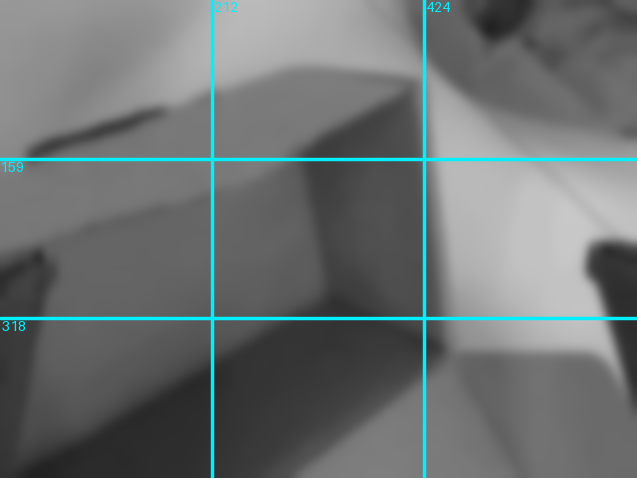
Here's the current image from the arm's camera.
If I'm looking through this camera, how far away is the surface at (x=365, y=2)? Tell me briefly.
It's 42.8 centimeters away.

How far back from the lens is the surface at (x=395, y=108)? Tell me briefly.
The surface at (x=395, y=108) sits about 23.0 centimeters away.

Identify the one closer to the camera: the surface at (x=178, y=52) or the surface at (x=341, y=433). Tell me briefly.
The surface at (x=341, y=433) is closest.

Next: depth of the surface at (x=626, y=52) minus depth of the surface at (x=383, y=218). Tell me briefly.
It's 13.5 centimeters farther away.

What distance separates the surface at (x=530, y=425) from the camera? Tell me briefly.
Close to 26.1 centimeters.

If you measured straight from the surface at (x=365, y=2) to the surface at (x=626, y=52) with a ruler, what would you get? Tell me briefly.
The distance is about 13.9 centimeters.

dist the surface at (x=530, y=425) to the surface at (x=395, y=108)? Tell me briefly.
Straight line: 11.5 centimeters.

